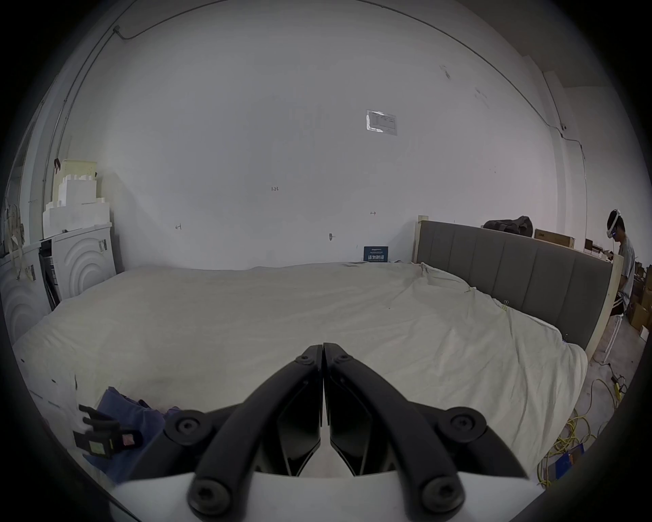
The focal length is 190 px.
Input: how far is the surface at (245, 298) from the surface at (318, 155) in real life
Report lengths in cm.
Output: 89.4 centimeters
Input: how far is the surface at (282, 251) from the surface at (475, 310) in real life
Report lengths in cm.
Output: 103.6 centimeters
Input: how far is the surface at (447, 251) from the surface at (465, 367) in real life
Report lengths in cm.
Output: 71.5 centimeters
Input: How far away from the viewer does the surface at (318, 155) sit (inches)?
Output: 41.2 inches
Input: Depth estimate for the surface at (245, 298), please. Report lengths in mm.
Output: 678 millimeters
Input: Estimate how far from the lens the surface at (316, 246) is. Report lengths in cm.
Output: 118.3 centimeters
